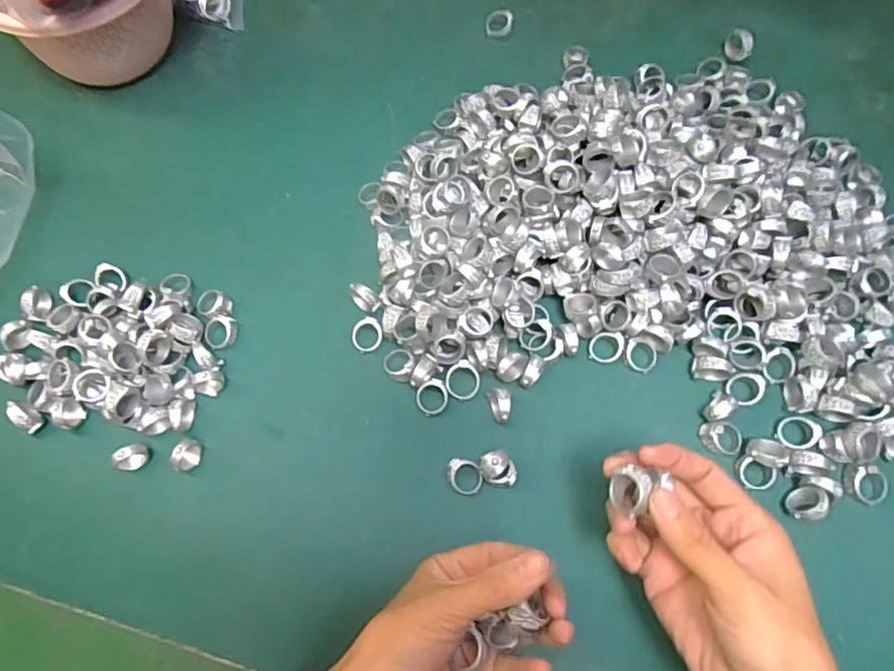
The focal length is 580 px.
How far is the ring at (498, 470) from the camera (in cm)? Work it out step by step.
Edge pixels: (479, 468), (516, 468)
Real size ≈ 2.2 cm
Apparent size = 516 - 479 = 37 px
Distance = focal length * real size / apparent size = 580 * 2.2 / 37 = 34.5 cm
